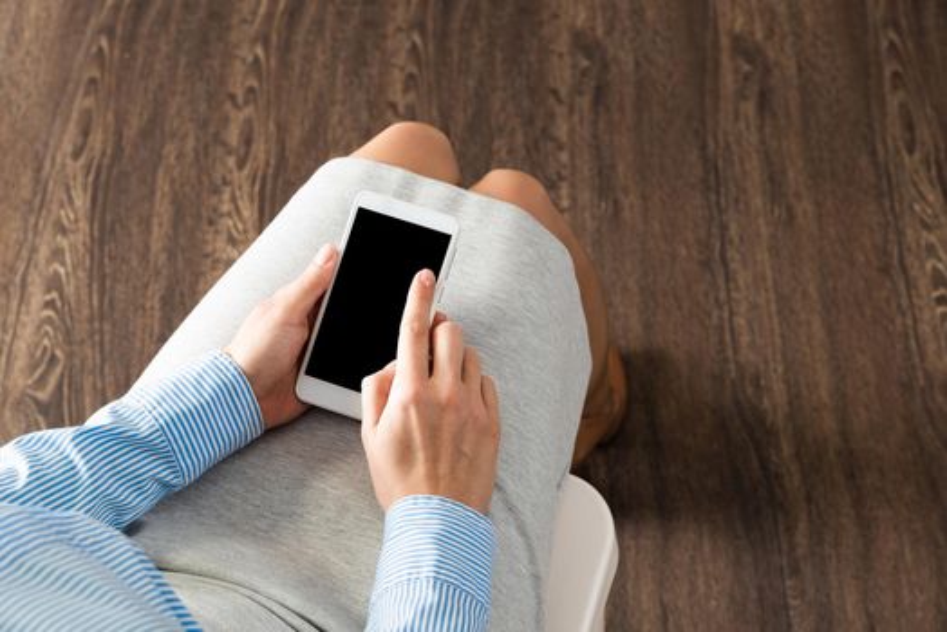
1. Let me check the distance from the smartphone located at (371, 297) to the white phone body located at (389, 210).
Close to 0.05 metres.
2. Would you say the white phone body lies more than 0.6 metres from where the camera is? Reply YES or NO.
YES.
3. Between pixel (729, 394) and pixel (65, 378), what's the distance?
About 0.55 metres.
